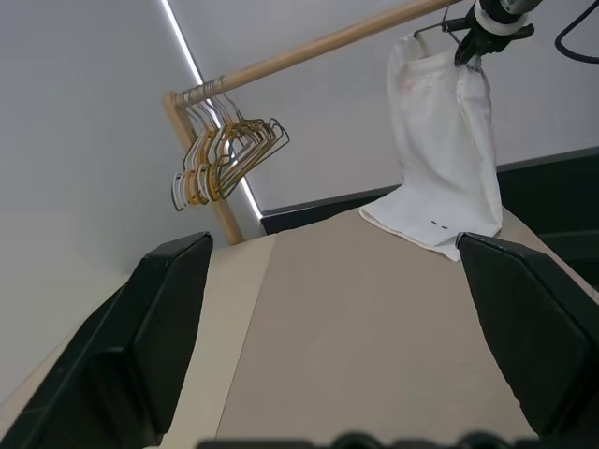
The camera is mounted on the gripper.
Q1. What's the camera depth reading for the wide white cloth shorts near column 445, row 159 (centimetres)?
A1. The wide white cloth shorts near column 445, row 159 appears at a camera distance of 61.2 centimeters.

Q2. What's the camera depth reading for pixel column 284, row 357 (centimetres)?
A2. Pixel column 284, row 357 appears at a camera distance of 42.0 centimeters.

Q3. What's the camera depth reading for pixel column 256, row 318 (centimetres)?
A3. Pixel column 256, row 318 appears at a camera distance of 51.7 centimeters.

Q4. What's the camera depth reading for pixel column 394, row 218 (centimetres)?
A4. Pixel column 394, row 218 appears at a camera distance of 62.7 centimeters.

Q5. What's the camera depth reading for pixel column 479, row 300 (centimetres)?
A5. Pixel column 479, row 300 appears at a camera distance of 9.5 centimeters.

